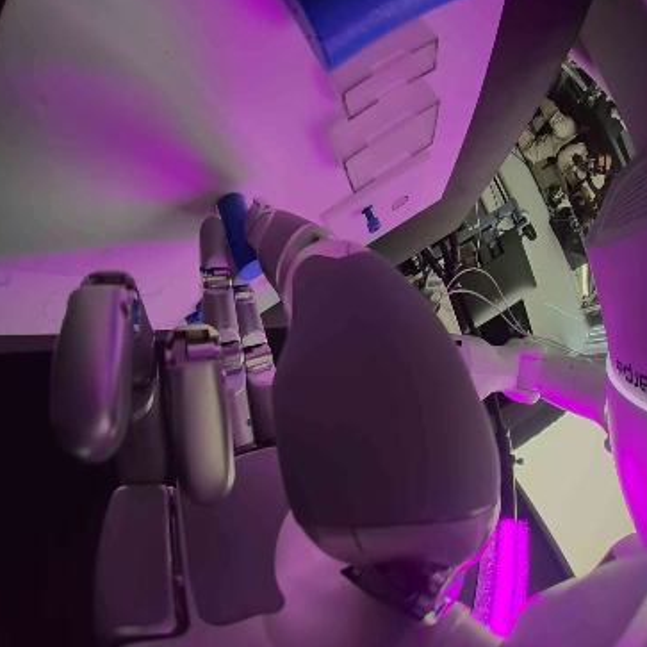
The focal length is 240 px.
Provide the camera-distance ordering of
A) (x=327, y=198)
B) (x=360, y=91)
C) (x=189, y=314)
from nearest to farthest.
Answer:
(x=360, y=91), (x=327, y=198), (x=189, y=314)

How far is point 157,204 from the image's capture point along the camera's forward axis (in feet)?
0.34

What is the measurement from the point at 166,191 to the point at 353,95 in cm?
10.2

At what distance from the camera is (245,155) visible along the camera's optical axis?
10.9 centimetres

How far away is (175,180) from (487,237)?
1.67 m

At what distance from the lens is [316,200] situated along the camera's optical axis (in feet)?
0.60

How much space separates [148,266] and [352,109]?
0.514 ft

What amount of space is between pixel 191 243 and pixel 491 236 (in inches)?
65.36

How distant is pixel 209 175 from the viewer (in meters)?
0.11

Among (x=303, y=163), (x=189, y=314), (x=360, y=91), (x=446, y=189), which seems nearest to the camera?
(x=360, y=91)

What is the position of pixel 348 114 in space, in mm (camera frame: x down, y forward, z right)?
(-82, 101, 14)

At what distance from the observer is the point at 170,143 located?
0.08 metres

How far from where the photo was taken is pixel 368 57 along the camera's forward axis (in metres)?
0.08

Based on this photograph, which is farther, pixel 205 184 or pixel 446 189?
pixel 446 189

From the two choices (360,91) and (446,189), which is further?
(446,189)

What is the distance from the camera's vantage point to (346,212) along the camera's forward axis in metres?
0.21

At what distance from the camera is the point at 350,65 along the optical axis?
86 mm

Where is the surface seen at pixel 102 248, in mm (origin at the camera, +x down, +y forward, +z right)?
(-34, 101, -130)

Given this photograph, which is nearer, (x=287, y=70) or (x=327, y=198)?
(x=287, y=70)

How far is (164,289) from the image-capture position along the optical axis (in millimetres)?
180

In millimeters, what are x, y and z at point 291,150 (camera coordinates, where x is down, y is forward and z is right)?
(-79, 123, -17)

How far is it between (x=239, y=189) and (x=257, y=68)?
6.6cm
